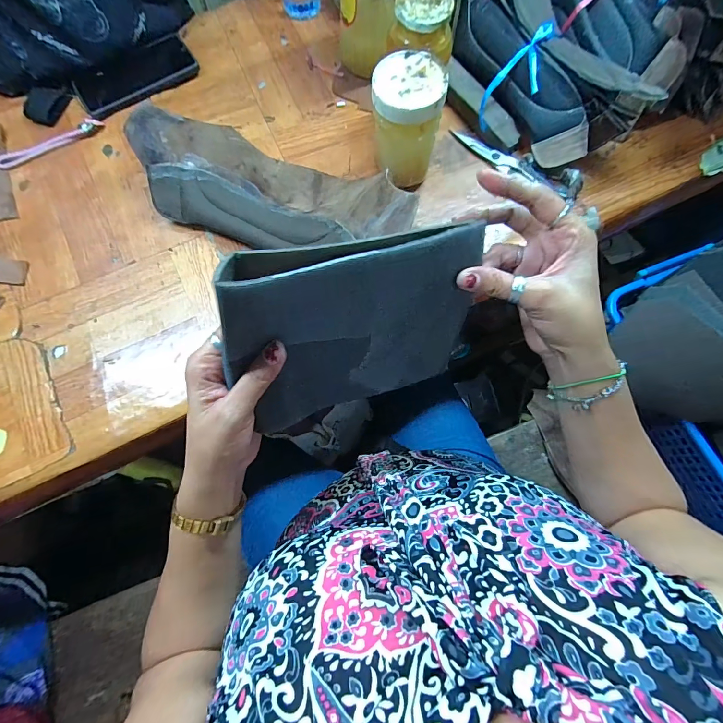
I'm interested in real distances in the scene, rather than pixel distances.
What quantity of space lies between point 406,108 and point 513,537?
1.317 feet

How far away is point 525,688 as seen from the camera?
0.14 m

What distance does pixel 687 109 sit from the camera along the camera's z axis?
0.51 m

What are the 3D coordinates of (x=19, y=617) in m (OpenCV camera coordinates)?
(-0.546, 0.408, 0.573)

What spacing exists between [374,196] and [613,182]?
357mm

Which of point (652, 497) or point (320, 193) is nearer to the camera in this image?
point (652, 497)

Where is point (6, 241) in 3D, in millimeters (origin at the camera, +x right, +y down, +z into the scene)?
(-439, -149, 444)

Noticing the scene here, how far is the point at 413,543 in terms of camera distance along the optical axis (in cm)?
22.8

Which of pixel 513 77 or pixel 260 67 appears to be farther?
pixel 260 67

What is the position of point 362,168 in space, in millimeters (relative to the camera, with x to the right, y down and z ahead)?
(1, -262, 486)

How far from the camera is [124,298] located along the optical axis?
1.390 feet

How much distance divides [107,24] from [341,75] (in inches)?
12.51

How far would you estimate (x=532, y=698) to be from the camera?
0.14 metres

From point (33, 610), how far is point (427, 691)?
74.4 cm

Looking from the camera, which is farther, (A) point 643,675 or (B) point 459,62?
(B) point 459,62

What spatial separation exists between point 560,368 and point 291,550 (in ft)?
0.85

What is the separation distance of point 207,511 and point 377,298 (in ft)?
0.70

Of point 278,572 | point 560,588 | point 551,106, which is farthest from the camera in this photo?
point 551,106

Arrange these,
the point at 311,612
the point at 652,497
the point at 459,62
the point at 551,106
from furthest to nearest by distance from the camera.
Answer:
1. the point at 459,62
2. the point at 551,106
3. the point at 652,497
4. the point at 311,612

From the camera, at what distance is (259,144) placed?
0.49 meters

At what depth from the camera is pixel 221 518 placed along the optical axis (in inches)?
11.57

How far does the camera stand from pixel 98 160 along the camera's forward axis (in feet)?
1.58

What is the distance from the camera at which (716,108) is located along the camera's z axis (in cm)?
50.3
